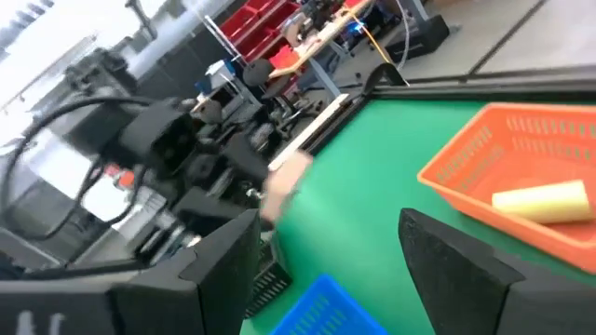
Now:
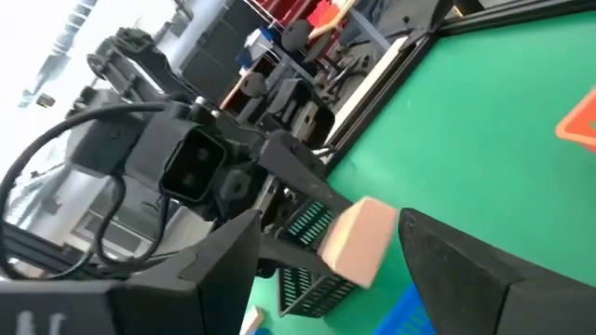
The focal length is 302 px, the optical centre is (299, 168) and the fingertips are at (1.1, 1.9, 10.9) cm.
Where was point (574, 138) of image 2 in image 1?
[426, 182]
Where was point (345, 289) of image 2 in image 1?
[279, 287]
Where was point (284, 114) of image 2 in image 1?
[245, 129]
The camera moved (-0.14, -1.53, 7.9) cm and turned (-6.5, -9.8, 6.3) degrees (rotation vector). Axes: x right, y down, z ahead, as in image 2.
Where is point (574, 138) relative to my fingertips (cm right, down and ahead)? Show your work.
Match in image 1: (426, 182)
Lens distortion: small
Corrected for the turn = (426, 182) rotated by (6.5, 9.8, -6.3) degrees = (492, 129)
Parallax in x = 492 - 574 = -82 px
Pixels from centre = 492 - 299 = 193 px
Depth = (focal length × move right - pixels from centre × move ahead) / parallax = (302 × (-0.14) - 193 × 7.9) / (-82) = (-42.28 - 1524.7) / (-82) = -1566.98 / (-82) = 19.1 cm
Right of the camera ≈ 17.6 cm
Down from the camera ≈ -1.9 cm
From the fingertips = (right, down, depth) - fingertips = (17.6, -1.9, 19.1) - (1.1, 1.9, 10.9) = (16.5, -3.8, 8.2) cm
If I closed now, would that point be between the fingertips? no
